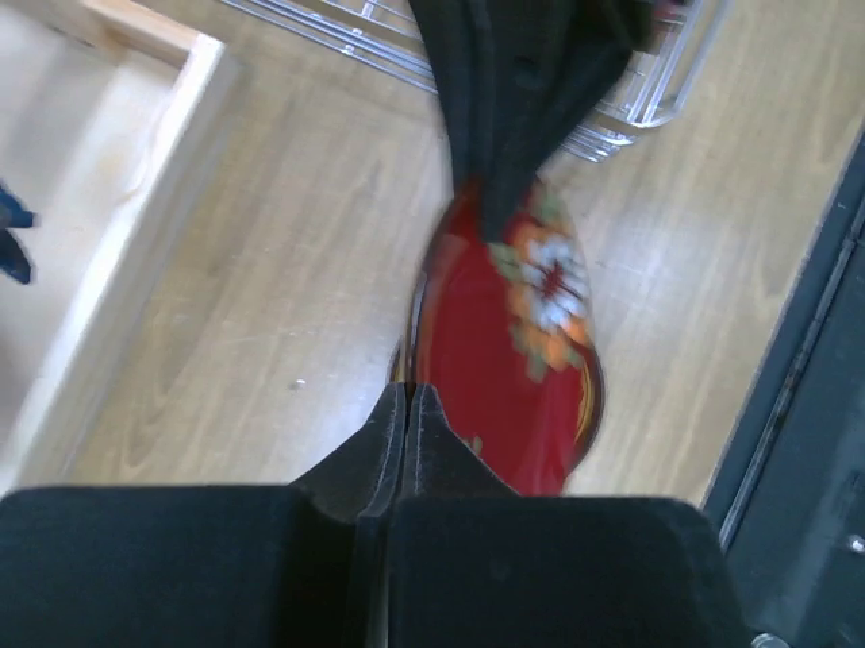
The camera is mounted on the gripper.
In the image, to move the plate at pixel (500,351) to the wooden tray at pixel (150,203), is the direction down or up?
Up

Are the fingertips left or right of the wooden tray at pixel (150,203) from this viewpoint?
Right

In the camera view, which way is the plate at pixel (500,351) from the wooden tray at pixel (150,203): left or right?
Right

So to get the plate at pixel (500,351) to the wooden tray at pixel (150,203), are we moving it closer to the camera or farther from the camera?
Farther

